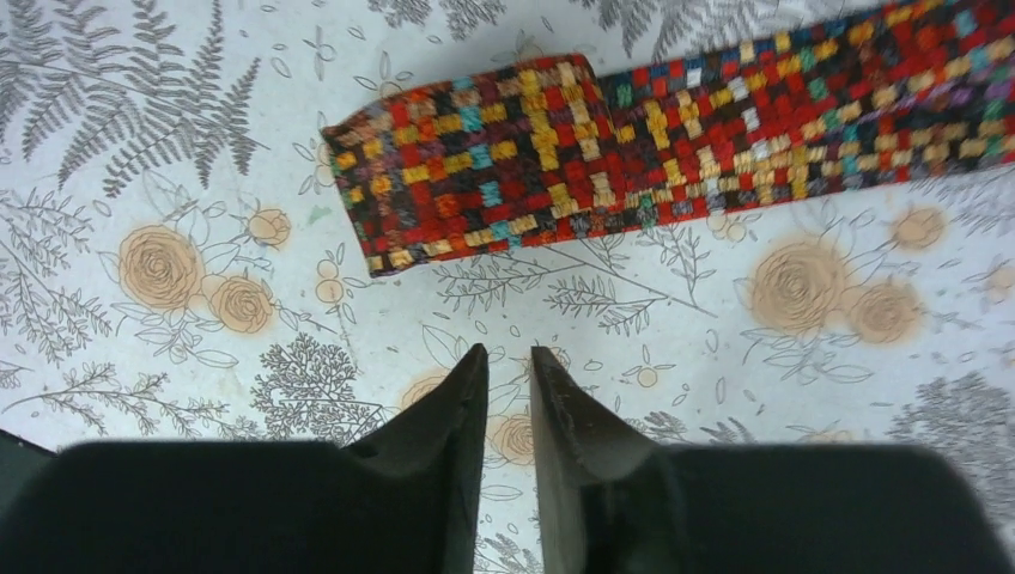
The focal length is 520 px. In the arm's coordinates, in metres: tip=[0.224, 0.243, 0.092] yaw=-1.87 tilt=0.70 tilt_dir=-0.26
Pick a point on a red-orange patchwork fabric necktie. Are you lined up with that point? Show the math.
Red-orange patchwork fabric necktie: at (530, 154)
Where the gripper would land if lowered vertically: (518, 300)
Offset right in the picture ≈ 0.006 m
Offset up in the picture ≈ 0.059 m
Picture right, in the arm's axes = (cos(yaw), sin(yaw)) = (cos(-1.87), sin(-1.87)) = (-0.295, -0.956)
Picture up, in the arm's axes = (-sin(yaw), cos(yaw)) = (0.956, -0.295)
Move = offset right × picture right + offset up × picture up = 0.006 × (-0.295, -0.956) + 0.059 × (0.956, -0.295) = (0.055, -0.023) m
Target = tip + move = (0.224, 0.243) + (0.055, -0.023) = (0.279, 0.220) m
Distance to move = √(0.055² + (-0.023)²) = 0.060 m
Lined up (within 0.02 m)? 0.060 ≥ 0.02, so no
